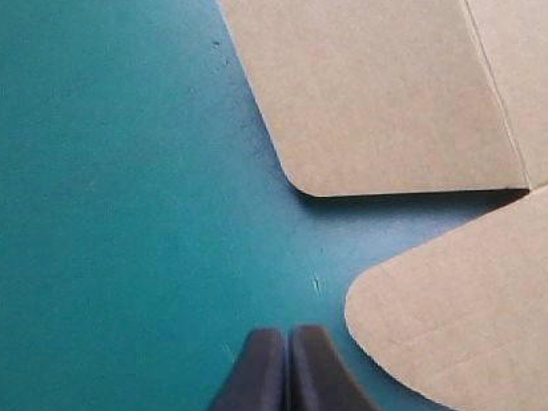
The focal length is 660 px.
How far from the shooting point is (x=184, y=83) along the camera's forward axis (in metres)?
0.353

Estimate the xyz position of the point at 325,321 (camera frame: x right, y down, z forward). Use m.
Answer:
(0.025, 0.056, 0.317)

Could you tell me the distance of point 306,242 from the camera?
0.326 metres

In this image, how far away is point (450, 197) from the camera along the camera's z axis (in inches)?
12.57

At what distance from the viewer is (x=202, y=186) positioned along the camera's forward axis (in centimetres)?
34.0

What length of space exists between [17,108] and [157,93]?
7.9 cm

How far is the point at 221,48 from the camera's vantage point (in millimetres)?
355

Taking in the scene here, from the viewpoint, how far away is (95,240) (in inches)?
13.51

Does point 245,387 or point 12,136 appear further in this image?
point 12,136

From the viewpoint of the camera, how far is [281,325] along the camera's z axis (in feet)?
1.050

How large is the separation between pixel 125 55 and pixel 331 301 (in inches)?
6.88

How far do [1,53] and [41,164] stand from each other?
0.071 m

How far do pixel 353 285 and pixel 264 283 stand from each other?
51 mm

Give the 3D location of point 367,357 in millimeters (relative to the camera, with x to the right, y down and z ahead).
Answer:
(44, 71, 308)

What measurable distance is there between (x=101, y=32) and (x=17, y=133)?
72mm

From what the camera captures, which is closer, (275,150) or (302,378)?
(302,378)

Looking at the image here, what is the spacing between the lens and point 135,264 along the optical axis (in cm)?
33.7

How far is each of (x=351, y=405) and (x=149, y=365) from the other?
0.254 m

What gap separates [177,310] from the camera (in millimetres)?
329

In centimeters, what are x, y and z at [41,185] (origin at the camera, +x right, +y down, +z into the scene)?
(-12.4, -1.1, 35.4)

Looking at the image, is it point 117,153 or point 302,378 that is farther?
point 117,153
